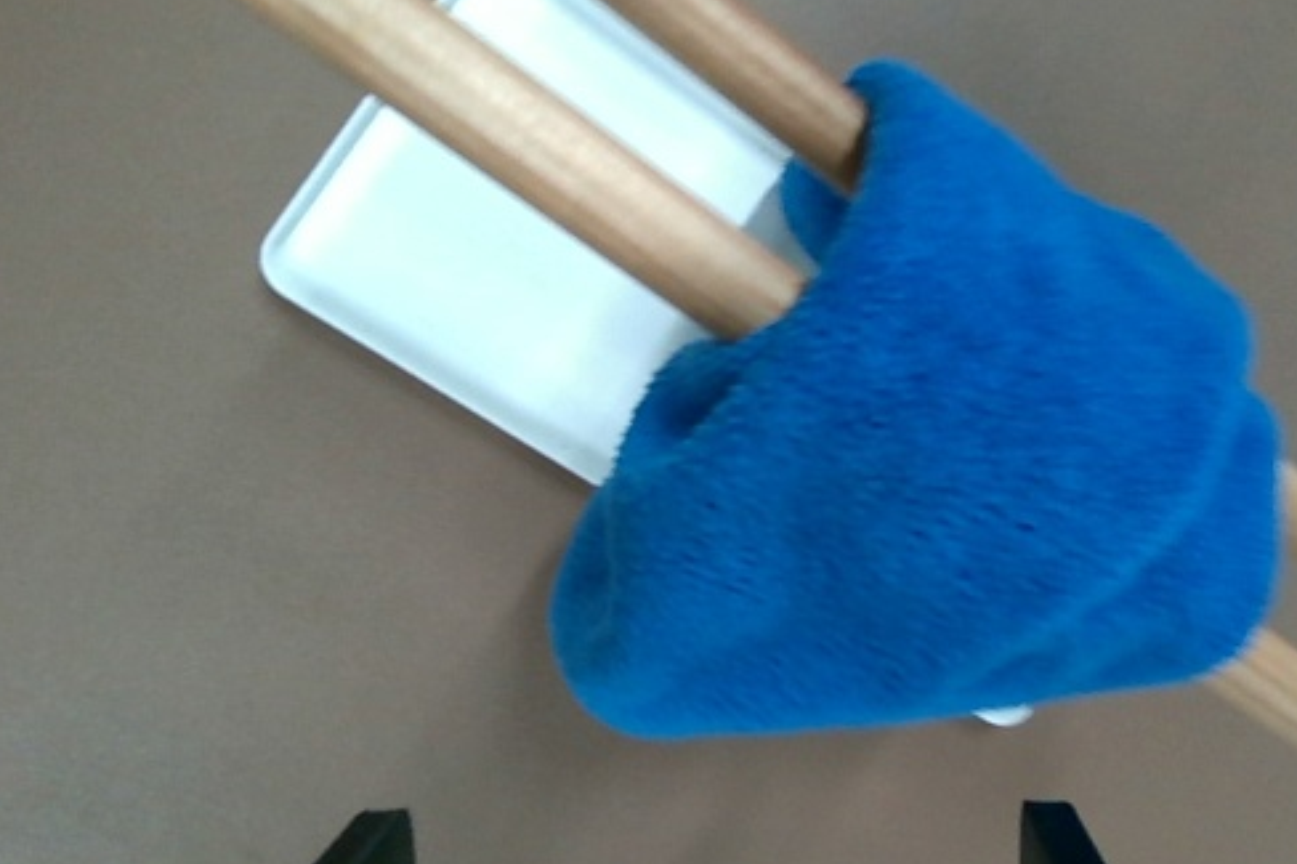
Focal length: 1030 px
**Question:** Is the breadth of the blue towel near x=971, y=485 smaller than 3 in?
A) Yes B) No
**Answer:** B

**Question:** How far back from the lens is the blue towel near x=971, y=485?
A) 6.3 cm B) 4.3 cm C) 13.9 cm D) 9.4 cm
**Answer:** C

